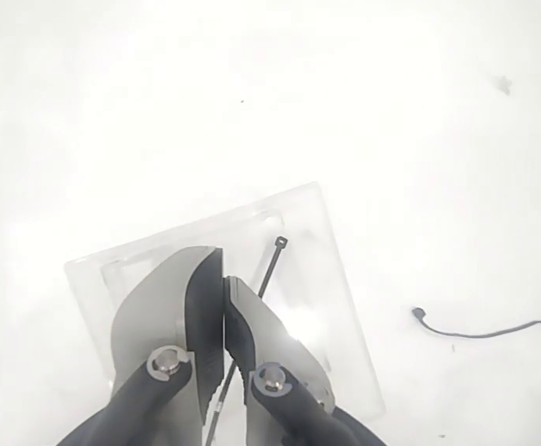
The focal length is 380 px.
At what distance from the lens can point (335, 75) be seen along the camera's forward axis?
7.81 inches

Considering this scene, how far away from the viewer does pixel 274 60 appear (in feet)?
0.629

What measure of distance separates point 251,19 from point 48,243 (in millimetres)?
140

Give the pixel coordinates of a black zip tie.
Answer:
(272, 266)

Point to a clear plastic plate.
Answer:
(336, 310)

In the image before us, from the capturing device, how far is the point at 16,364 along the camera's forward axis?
0.145 meters

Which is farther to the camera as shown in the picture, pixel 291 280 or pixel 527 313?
pixel 527 313

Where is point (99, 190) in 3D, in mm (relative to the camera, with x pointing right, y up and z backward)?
(-76, 15, -164)

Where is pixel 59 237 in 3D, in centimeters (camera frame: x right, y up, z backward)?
(-9.4, -0.5, -15.7)

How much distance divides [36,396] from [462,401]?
21.7cm

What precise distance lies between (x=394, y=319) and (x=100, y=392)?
0.488 ft

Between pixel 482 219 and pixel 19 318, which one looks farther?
pixel 482 219

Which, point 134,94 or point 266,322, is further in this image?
point 134,94

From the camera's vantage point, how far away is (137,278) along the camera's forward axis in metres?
0.164

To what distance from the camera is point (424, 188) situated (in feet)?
0.671

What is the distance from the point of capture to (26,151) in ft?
0.520

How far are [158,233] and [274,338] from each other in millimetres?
97

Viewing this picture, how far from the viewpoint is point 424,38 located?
0.697ft

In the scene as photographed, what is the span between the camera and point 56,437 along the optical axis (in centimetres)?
14.5
